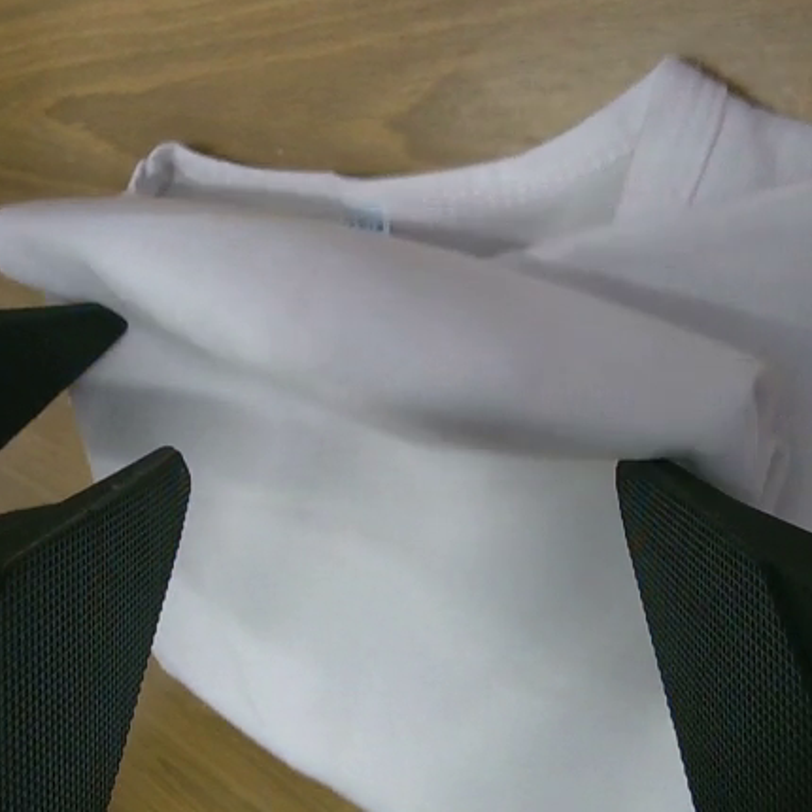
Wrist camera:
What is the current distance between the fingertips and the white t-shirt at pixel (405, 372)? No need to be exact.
About 2 centimeters.
